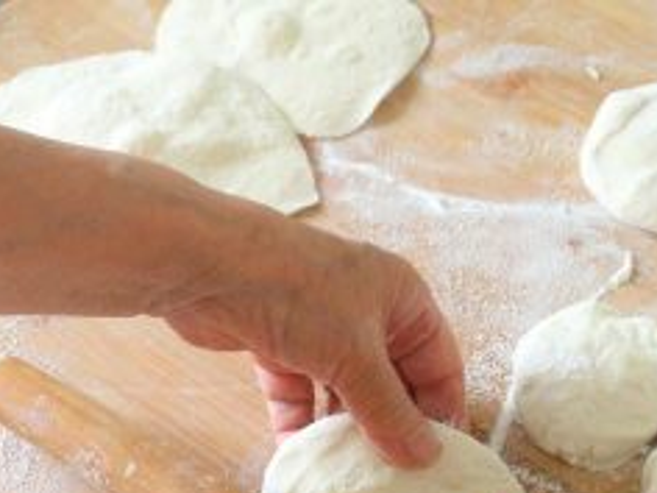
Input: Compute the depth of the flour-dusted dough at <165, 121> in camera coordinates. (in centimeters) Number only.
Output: 89.0
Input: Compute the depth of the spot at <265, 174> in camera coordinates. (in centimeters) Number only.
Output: 88.3
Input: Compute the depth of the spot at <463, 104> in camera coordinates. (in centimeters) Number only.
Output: 90.0
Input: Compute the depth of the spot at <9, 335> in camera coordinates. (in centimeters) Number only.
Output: 85.6
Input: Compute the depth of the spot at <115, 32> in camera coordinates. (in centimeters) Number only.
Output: 94.6
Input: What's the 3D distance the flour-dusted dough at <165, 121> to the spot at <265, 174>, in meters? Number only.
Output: 0.047
